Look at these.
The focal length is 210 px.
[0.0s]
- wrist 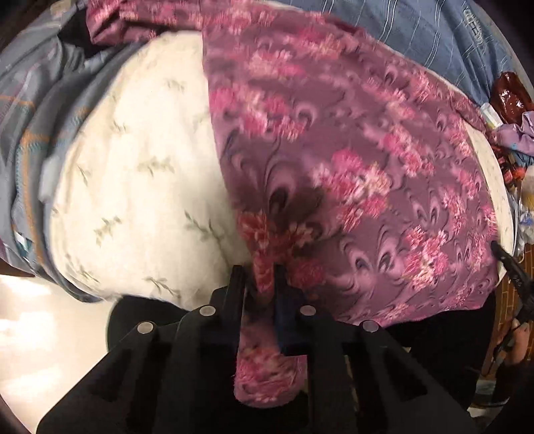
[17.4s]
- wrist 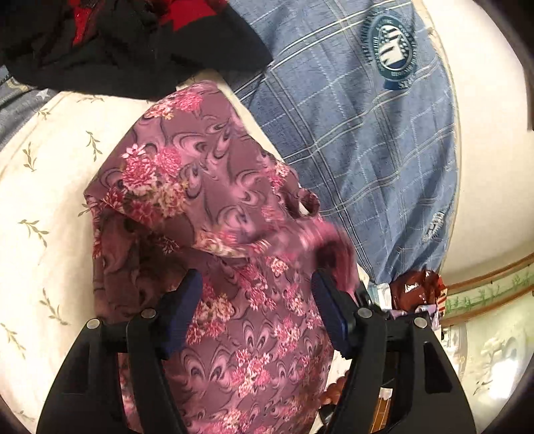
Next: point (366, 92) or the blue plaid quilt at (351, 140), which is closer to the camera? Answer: point (366, 92)
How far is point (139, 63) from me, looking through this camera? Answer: 14 centimetres
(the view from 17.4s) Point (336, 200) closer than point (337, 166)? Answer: no
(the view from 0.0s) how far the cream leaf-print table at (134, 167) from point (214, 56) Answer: 11 centimetres
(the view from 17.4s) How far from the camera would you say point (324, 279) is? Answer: 10 centimetres
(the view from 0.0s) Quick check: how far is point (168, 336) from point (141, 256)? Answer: 6 centimetres
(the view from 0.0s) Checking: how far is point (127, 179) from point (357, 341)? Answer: 15 centimetres
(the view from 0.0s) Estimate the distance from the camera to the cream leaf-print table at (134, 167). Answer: 11 centimetres
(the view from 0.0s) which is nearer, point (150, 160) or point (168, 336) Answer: point (168, 336)
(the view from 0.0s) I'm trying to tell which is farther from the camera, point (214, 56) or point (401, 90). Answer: point (401, 90)
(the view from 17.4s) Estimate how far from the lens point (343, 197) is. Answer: 39 centimetres
